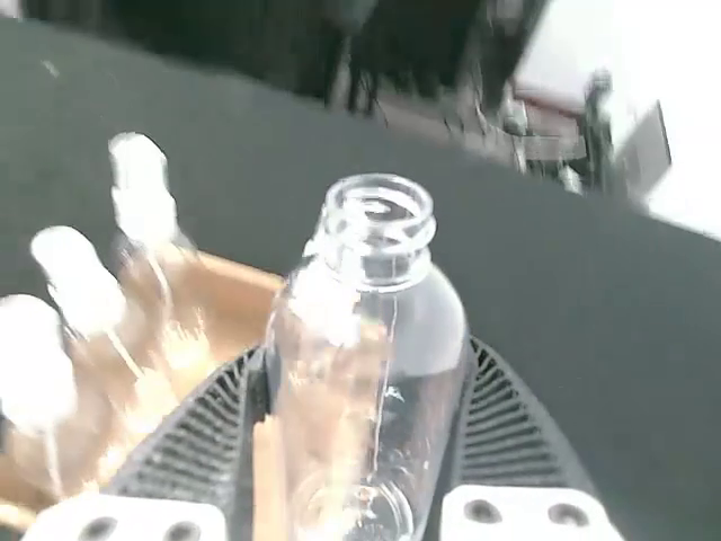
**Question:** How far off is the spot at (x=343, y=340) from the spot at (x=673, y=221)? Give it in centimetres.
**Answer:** The distance is about 42.7 centimetres.

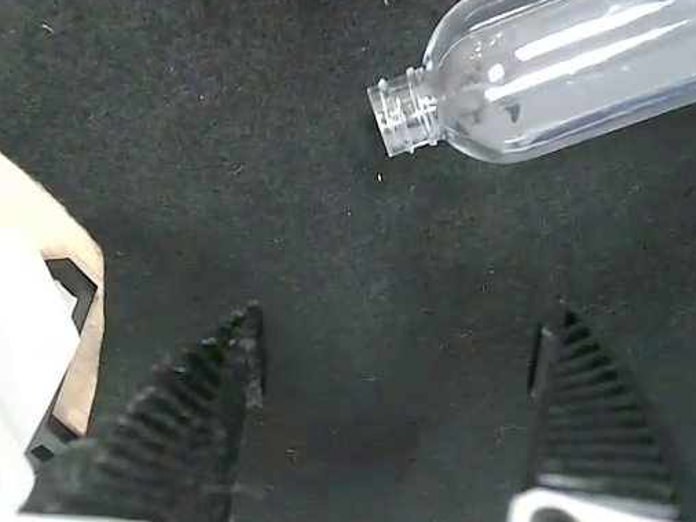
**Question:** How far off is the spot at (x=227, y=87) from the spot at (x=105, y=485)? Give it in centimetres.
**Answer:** The distance is about 11.7 centimetres.

